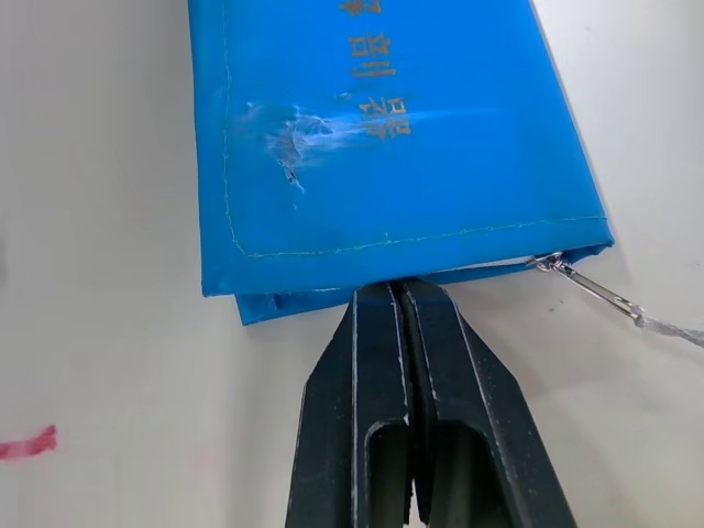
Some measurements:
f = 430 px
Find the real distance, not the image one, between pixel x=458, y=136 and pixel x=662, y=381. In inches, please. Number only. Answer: 3.0
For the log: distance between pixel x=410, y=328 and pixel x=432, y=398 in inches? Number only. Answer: 0.8
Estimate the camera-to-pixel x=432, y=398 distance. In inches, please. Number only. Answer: 2.4
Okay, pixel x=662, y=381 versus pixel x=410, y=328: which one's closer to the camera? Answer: pixel x=410, y=328
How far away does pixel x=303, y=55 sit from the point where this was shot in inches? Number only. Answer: 4.3
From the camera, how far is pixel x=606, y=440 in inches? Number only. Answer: 3.8
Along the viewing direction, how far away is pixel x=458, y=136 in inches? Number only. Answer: 4.1
